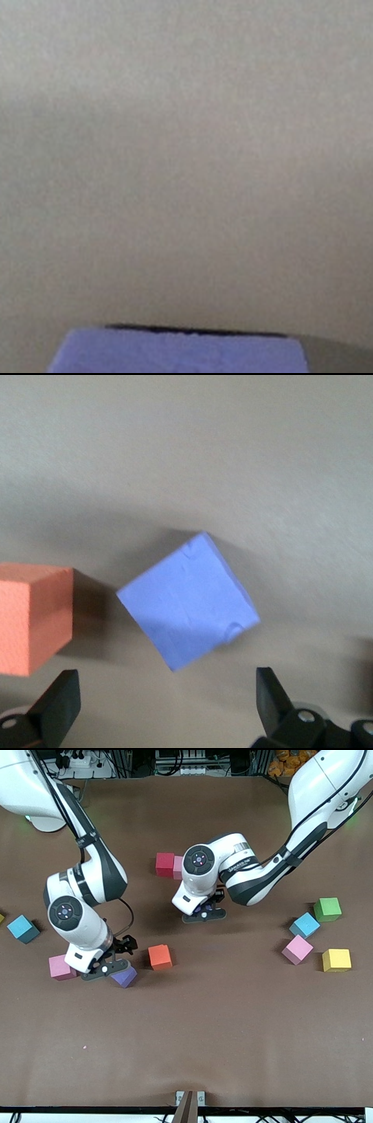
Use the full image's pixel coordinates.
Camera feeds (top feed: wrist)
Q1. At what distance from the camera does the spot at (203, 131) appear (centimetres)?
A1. Around 18.1 cm.

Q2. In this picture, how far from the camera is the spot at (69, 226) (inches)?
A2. I'd estimate 7.4 in.

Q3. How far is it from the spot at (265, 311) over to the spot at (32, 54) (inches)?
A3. ~3.5 in

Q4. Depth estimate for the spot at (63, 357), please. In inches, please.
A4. The depth is 6.2 in.

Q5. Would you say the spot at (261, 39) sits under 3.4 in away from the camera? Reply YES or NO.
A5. NO

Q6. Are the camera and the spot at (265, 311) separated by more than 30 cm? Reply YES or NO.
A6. NO

